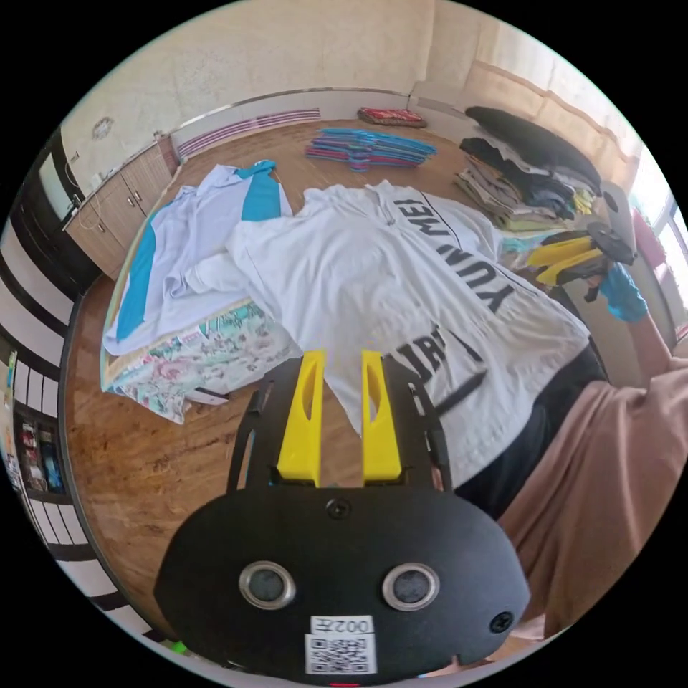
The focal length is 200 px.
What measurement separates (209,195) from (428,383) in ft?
2.833

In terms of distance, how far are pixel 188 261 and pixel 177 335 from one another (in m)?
0.159

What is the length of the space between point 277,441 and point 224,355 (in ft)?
1.386

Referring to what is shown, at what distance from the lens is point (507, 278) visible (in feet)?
1.014

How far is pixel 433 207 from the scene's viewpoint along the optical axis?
42.8 cm

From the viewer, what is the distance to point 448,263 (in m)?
0.342

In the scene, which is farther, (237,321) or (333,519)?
(237,321)

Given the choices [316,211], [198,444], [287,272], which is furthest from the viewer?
[198,444]

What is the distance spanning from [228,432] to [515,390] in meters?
0.945

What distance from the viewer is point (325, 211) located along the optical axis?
405mm

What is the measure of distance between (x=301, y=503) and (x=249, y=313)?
0.353 m

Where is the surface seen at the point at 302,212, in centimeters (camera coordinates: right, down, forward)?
(-10.2, -31.4, 39.7)

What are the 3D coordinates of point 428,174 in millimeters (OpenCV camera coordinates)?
(315, -678, 573)

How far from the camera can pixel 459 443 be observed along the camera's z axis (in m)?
0.180

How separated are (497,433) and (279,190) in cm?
71.6

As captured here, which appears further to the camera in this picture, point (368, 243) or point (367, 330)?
point (368, 243)

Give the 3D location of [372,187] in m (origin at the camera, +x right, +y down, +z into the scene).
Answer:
(0.069, -0.441, 0.447)

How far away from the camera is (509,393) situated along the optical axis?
19.6 cm

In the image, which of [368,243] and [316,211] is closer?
[368,243]

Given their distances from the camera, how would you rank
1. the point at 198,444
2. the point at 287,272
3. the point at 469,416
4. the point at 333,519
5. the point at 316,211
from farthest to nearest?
the point at 198,444 > the point at 316,211 > the point at 287,272 > the point at 469,416 > the point at 333,519

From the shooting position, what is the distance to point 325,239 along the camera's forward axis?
361 millimetres

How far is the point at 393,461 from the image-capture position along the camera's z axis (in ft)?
0.206

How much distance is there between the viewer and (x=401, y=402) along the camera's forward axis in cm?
8.4
